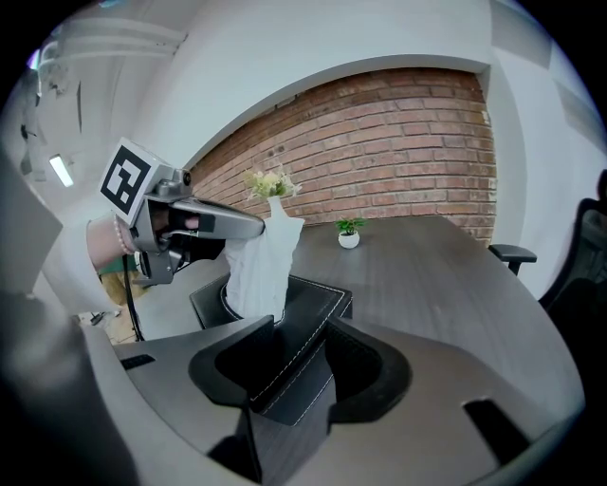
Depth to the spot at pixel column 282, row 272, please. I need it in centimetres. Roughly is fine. From the look of it, the spot at pixel column 282, row 272 is 15 cm from the camera.
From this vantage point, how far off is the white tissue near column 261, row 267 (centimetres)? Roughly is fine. The distance from the camera to the white tissue near column 261, row 267 is 16 cm.
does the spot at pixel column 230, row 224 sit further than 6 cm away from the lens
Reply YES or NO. YES
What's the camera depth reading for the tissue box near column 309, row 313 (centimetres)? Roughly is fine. Relative to the camera, the tissue box near column 309, row 313 sits at a depth of 12 cm.
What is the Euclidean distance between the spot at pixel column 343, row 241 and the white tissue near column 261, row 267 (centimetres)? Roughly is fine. A string stretched from the spot at pixel column 343, row 241 to the white tissue near column 261, row 267 would measure 32 cm.
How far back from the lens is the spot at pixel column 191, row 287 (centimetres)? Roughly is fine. The estimated depth of the spot at pixel column 191, row 287 from the camera is 43 cm.
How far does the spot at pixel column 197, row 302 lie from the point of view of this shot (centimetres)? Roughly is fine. The z-distance from the camera to the spot at pixel column 197, row 302 is 15 cm.
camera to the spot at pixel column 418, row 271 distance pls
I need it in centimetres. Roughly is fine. Looking through the camera, the spot at pixel column 418, row 271 is about 25 cm away.
